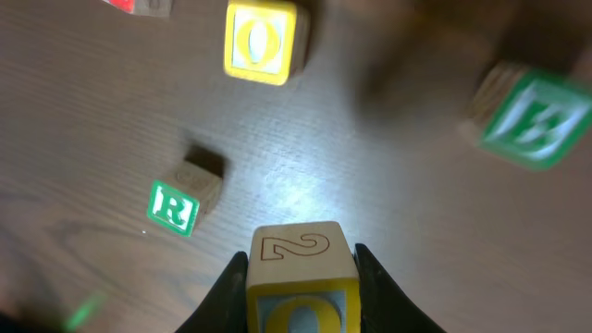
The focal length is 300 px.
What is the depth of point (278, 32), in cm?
12.3
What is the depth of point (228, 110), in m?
0.17
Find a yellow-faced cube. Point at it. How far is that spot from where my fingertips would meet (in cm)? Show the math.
Where the fingertips would meet: at (292, 275), depth ≈ 9.5 cm
Yellow-faced cube: at (302, 278), depth ≈ 7.3 cm
Forward = object depth - fingertip depth = 7.3 - 9.5 = -2.2 cm
Right of the fingertips ≈ 0.3 cm
Down from the fingertips ≈ -0.7 cm
Distance = √(forward² + right² + down²) = √((-2.2)² + 0.3² + (-0.7)²) = 2.3 cm
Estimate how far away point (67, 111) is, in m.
0.20
